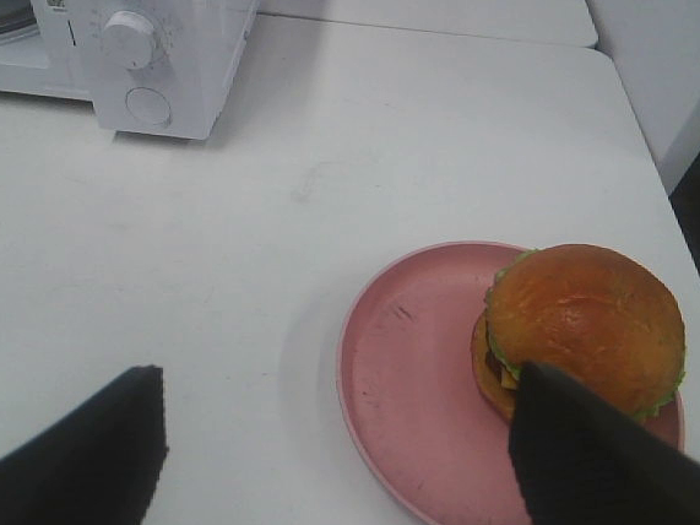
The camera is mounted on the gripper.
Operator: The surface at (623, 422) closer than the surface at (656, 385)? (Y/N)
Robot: Y.
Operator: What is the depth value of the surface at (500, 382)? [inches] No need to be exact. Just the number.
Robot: 14
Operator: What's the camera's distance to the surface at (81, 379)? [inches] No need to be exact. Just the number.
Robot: 15
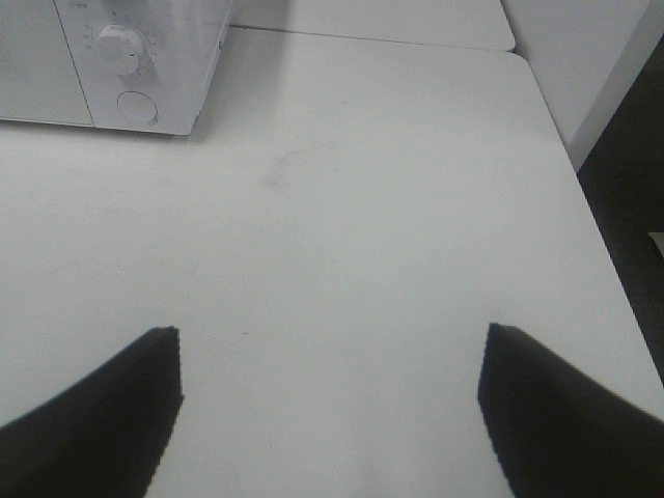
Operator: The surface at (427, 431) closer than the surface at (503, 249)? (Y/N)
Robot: Y.
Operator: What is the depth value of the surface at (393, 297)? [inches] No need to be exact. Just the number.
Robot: 17
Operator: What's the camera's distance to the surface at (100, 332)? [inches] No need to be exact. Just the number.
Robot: 15
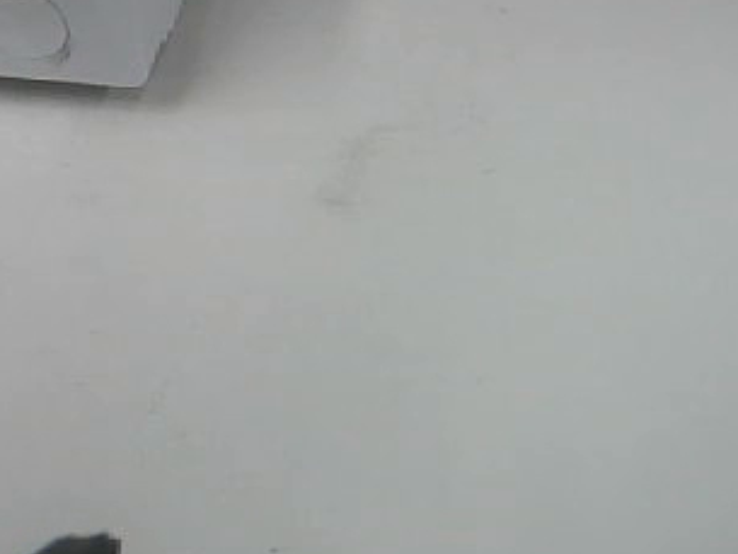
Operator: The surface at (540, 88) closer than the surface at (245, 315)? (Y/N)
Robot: N.
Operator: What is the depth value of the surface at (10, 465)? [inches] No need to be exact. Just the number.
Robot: 16
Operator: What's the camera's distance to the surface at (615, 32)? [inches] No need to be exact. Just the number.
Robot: 23
